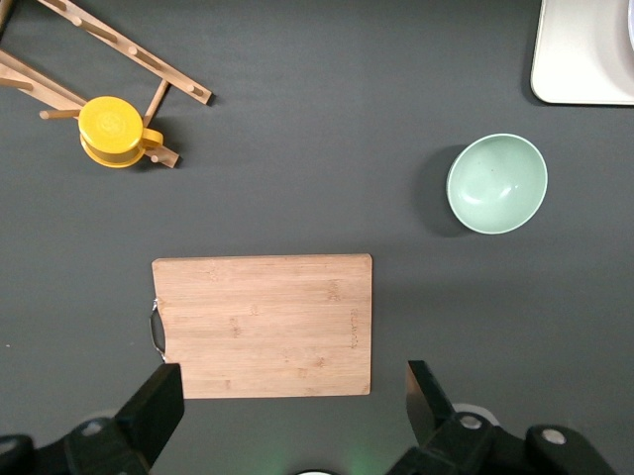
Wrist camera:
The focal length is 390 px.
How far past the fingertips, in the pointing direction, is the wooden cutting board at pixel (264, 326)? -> About 42.8 cm
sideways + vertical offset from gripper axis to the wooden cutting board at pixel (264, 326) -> 7.6 cm to the left, 10.8 cm down
